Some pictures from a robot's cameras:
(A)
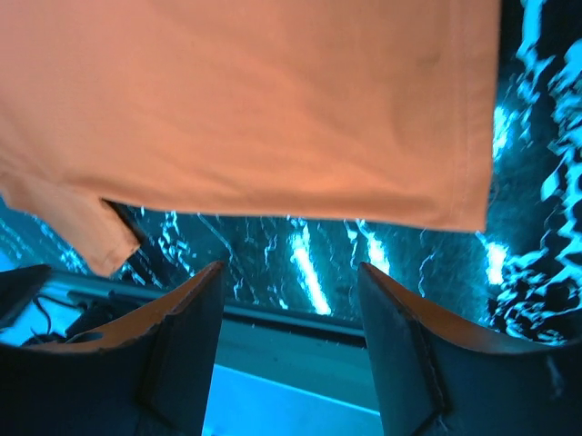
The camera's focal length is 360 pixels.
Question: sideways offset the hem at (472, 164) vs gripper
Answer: 0.098 metres right

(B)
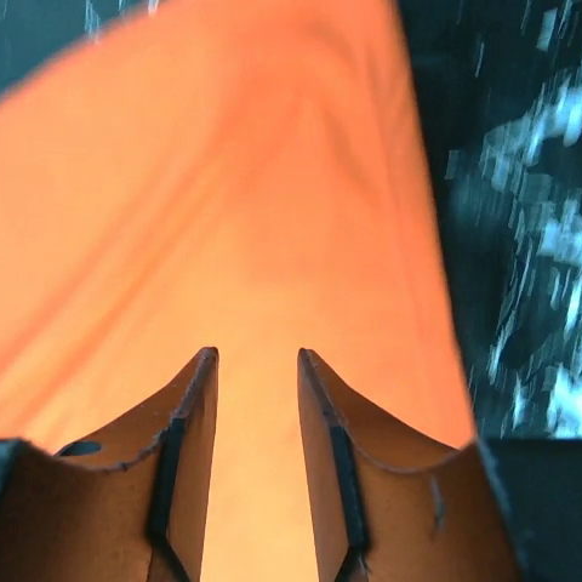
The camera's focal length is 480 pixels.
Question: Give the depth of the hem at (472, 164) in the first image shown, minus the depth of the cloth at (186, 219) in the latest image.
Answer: -0.036 metres

